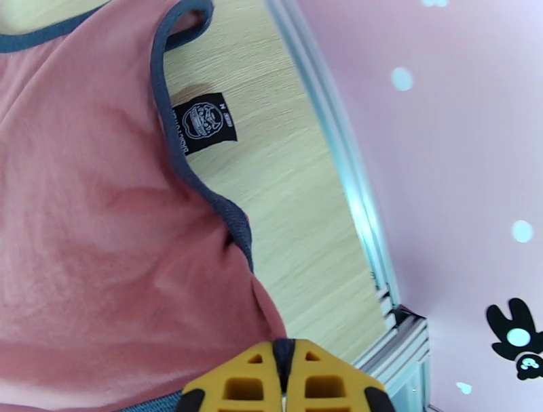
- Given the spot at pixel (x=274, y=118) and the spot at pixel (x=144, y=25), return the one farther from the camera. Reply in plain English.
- In terms of distance to the camera, between the spot at pixel (x=274, y=118) and the spot at pixel (x=144, y=25) the larger belongs to the spot at pixel (x=274, y=118).
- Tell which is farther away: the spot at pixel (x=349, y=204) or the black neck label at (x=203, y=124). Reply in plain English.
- Between the spot at pixel (x=349, y=204) and the black neck label at (x=203, y=124), the greater distance from the camera belongs to the spot at pixel (x=349, y=204).
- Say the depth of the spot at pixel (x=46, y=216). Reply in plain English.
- The spot at pixel (x=46, y=216) appears at a camera distance of 139 mm.
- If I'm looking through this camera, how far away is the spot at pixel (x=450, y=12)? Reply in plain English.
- The image puts the spot at pixel (x=450, y=12) at a depth of 142 mm.
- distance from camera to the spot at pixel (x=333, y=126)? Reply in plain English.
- The spot at pixel (x=333, y=126) lies at roughly 254 mm from the camera.
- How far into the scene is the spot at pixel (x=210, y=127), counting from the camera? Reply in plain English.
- The camera's distance to the spot at pixel (x=210, y=127) comes out to 188 mm.
